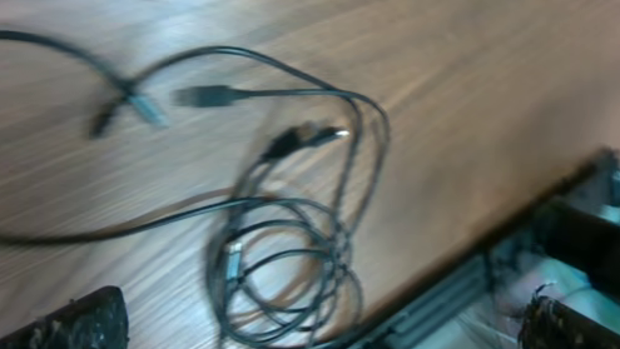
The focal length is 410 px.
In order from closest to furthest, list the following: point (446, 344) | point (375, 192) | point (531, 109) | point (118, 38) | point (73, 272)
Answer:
point (118, 38) → point (73, 272) → point (375, 192) → point (531, 109) → point (446, 344)

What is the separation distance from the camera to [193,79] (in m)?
0.291

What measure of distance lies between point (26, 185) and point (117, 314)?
223 millimetres

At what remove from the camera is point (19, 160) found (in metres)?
0.262

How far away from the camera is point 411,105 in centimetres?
37.3

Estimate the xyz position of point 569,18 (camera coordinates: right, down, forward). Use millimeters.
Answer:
(287, -173, 430)

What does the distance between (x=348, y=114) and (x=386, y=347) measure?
9.26 inches

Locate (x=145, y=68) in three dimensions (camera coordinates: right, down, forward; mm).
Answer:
(-110, -71, 277)

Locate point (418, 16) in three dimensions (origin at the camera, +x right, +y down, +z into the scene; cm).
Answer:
(9.6, -13.9, 35.2)

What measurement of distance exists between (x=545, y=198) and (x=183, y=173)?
0.431 metres

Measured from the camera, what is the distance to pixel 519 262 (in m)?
0.461

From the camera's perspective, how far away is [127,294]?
0.312 m

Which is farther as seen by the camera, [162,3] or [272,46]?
[272,46]

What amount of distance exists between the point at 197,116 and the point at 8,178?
0.121 meters

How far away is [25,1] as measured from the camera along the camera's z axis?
242mm

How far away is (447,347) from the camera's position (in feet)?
1.546

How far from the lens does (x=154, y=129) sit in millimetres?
289

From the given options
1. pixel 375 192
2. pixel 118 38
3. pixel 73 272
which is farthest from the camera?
pixel 375 192

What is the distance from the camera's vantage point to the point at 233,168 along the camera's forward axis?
1.048 feet

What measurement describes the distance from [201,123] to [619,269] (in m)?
0.381

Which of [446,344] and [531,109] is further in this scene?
[446,344]

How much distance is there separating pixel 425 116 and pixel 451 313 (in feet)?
0.731

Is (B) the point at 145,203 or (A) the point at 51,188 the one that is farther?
(B) the point at 145,203
